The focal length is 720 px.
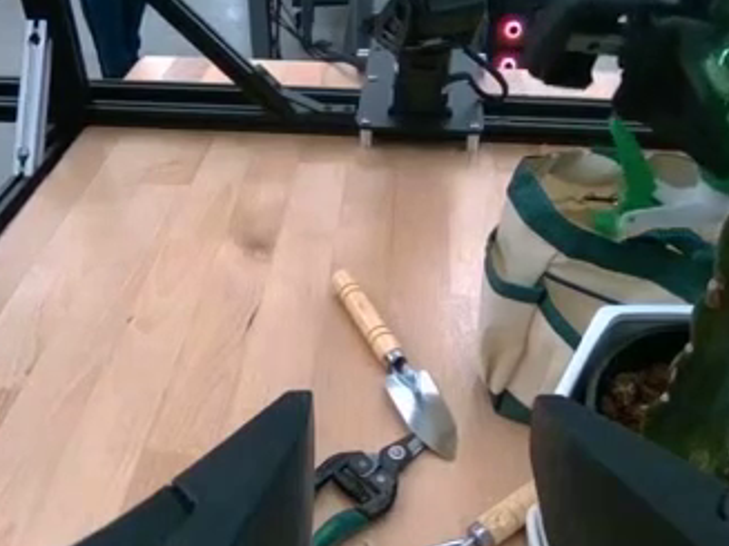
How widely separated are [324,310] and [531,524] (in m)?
0.215

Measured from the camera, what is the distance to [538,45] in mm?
380

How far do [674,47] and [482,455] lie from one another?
0.239 metres

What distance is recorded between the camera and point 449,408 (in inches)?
17.65

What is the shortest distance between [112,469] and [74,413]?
5.4 cm

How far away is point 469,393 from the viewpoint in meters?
0.457

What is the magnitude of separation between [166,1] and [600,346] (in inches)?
20.53

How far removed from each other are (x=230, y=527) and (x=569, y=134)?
715 mm

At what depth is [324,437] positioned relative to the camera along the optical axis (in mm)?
427

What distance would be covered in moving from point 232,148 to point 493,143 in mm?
257

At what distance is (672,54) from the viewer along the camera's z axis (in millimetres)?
356

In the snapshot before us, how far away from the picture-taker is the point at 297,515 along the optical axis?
0.090m

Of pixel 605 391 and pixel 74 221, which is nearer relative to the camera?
pixel 605 391

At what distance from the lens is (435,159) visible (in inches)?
27.46

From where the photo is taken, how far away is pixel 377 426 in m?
0.433

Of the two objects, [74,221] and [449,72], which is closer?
[74,221]

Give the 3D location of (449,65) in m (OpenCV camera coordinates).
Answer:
(0.081, -0.196, 0.696)

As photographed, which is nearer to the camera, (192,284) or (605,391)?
(605,391)

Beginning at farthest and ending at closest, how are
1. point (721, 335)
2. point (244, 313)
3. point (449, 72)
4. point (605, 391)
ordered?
point (449, 72) → point (244, 313) → point (605, 391) → point (721, 335)

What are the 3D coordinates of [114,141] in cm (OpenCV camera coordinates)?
(-24.6, -12.9, 71.9)

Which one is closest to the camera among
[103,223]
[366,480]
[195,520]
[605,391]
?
[195,520]

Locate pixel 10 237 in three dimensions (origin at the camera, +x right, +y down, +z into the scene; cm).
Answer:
(-28.8, -2.9, 58.9)

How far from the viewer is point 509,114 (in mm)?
763
